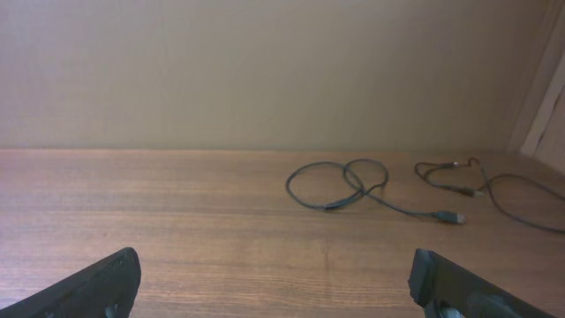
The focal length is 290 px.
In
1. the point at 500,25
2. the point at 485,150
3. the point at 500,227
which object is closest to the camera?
the point at 500,227

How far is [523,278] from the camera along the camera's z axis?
319 mm

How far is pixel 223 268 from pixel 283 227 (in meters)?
0.102

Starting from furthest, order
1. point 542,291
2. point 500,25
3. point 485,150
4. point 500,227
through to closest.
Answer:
point 485,150 > point 500,25 > point 500,227 > point 542,291

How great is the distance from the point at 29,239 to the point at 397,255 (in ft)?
1.561

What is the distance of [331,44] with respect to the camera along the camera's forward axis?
1.809ft

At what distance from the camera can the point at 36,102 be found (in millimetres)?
607

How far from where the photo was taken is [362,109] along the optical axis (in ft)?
1.992

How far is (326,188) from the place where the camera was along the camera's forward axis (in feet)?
1.612

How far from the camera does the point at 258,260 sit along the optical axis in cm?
34.4

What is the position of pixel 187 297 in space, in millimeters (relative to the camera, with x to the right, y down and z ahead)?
(-96, 145, 297)

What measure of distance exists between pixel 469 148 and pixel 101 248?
0.727 m

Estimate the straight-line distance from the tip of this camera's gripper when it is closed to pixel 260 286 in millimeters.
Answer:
240

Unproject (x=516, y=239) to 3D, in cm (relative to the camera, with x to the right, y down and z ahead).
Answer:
(31.3, 10.8, 37.6)

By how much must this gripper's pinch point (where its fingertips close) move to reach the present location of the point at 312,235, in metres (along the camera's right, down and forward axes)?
(0.045, 0.069, 0.289)

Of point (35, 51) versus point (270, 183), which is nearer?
point (270, 183)

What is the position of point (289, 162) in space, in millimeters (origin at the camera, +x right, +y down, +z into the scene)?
(19, 8, 583)

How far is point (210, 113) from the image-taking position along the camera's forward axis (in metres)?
0.614

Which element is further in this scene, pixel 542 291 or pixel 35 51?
pixel 35 51

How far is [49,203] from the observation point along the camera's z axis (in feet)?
1.473

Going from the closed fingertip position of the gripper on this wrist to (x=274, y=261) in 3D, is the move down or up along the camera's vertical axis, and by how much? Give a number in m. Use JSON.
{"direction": "down", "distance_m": 0.089}

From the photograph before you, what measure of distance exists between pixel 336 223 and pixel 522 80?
1.687 ft

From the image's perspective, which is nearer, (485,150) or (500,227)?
(500,227)

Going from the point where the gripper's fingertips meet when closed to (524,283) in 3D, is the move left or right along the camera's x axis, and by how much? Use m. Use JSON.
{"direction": "right", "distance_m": 0.270}

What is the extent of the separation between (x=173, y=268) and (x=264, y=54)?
41.3 cm

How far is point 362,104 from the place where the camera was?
602mm

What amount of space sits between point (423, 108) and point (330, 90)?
0.666 ft
